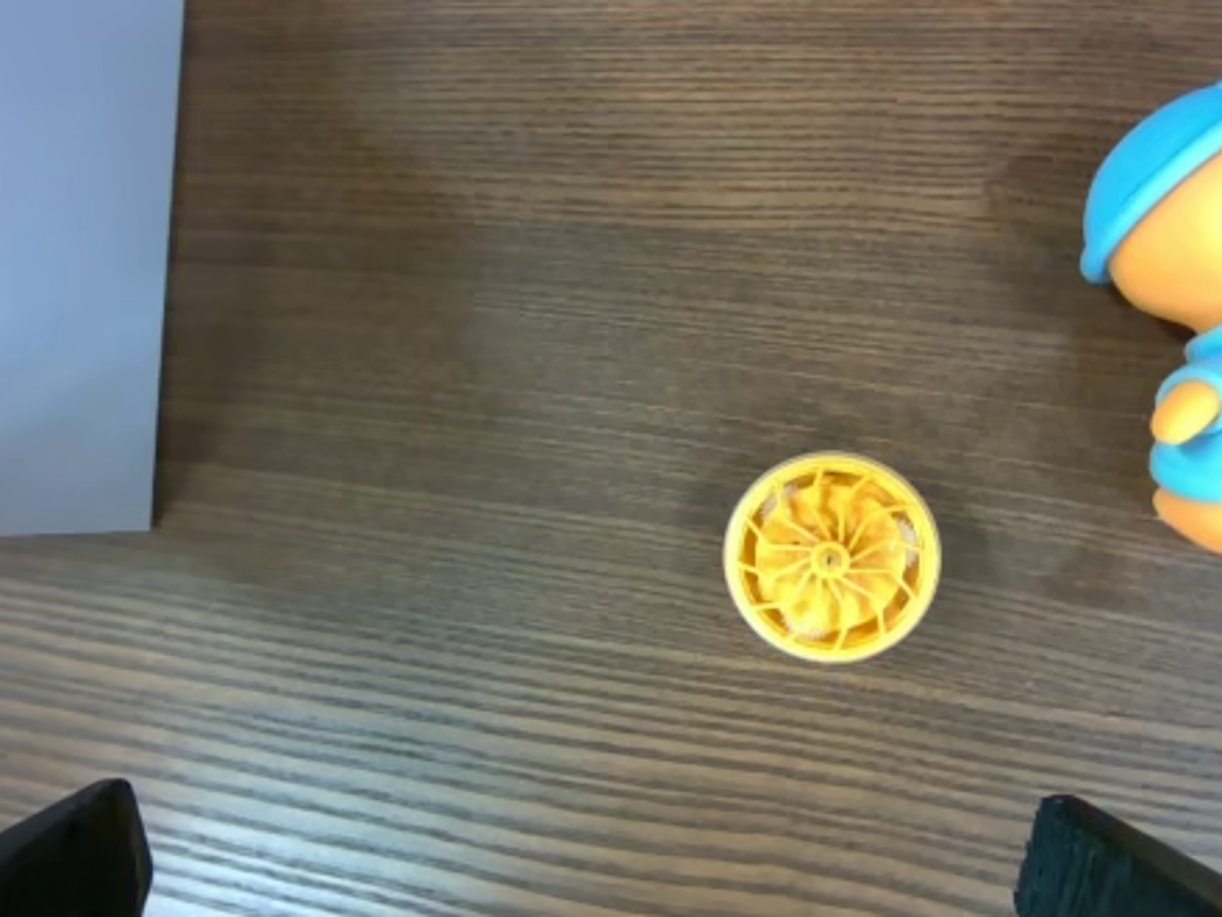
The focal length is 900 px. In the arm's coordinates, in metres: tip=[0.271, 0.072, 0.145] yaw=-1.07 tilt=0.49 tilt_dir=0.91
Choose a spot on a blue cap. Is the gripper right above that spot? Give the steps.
Blue cap: at (1209, 115)
Going straight down, the gripper lands at: (719, 633)
Offset right in the image ~ 0.105 m
Offset up in the image ~ 0.117 m
Image right, in the arm's axes = (cos(yaw), sin(yaw)) = (cos(-1.07), sin(-1.07)) = (0.480, -0.877)
Image up, in the arm's axes = (-sin(yaw), cos(yaw)) = (0.877, 0.480)
Move = offset right * image right + offset up * image up = 0.105 * (0.480, -0.877) + 0.117 * (0.877, 0.480) = (0.153, -0.036) m
Goal = tip + move = (0.271, 0.072) + (0.153, -0.036) = (0.424, 0.036) m
Length of the move = sqrt(0.153**2 + (-0.036)**2) = 0.157 m
Lined up (within 0.02 m)? 0.157 >= 0.02, so no
